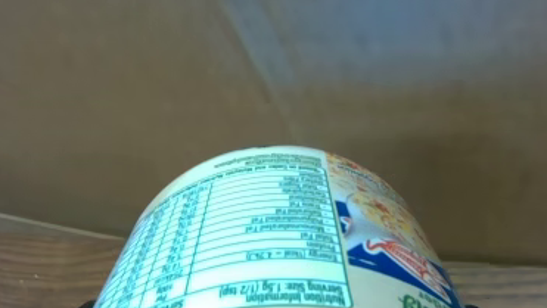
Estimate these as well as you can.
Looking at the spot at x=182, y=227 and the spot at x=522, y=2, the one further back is the spot at x=522, y=2.
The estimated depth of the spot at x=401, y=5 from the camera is 15.6 cm.
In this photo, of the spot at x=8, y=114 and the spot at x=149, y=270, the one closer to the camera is the spot at x=149, y=270.
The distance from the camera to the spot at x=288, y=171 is 8.6 cm.
